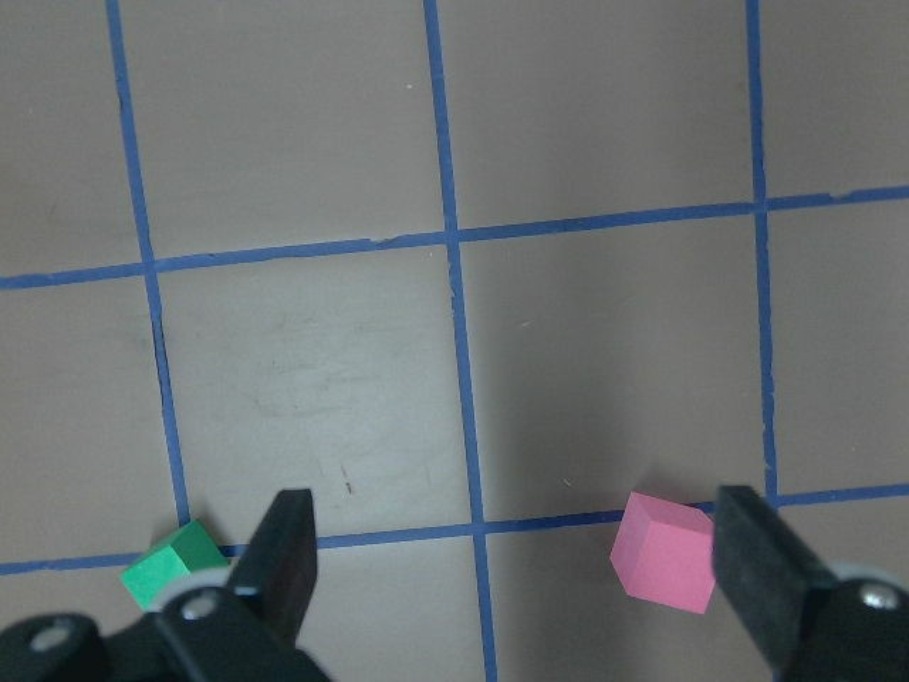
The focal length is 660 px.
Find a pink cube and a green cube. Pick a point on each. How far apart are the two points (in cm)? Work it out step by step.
Pink cube: at (663, 543), depth ≈ 46.9 cm
Green cube: at (188, 550), depth ≈ 50.7 cm
Difference in the image plane ≈ 35.3 cm
Depth difference = 50.7 − 46.9 = 3.8 cm
Straight-line distance = √(difference in the image plane² + depth difference²) = √(35.3² + 3.8²) = 35.5 cm
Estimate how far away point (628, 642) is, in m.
0.546
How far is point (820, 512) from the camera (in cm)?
53.4
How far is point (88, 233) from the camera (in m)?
0.511
